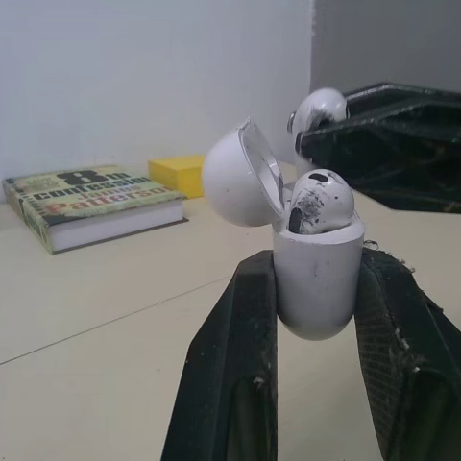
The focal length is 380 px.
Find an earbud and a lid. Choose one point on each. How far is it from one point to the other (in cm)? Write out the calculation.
Earbud: pixel (323, 197), depth ~ 7.6 cm
Lid: pixel (241, 173), depth ~ 7.0 cm
Offset in the image plane ~ 1.6 cm
Depth offset = 7.6 - 7.0 = 0.6 cm
Total distance = sqrt(offset in the image plane**2 + depth offset**2) = sqrt(1.6**2 + 0.6**2) = 1.7 cm
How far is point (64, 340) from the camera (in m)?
0.258
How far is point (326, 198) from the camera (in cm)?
7.6
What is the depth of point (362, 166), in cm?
8.4
